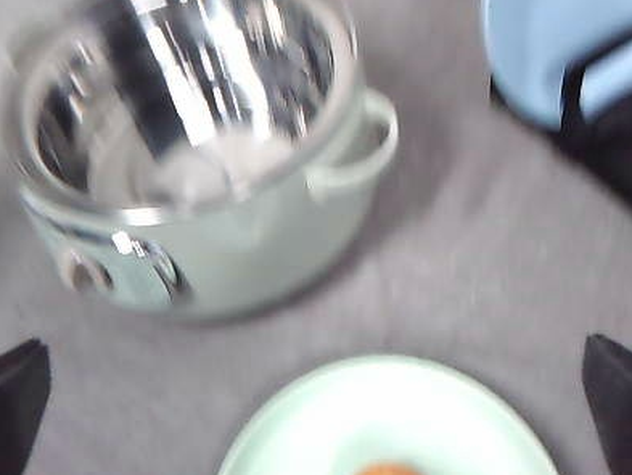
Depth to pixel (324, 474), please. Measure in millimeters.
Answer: 443 mm
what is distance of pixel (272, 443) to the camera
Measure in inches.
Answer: 17.7 in
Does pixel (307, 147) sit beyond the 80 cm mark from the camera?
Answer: no
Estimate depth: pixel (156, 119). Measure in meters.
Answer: 0.574 m
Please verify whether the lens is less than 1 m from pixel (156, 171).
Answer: yes
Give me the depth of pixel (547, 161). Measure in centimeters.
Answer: 55.5 cm
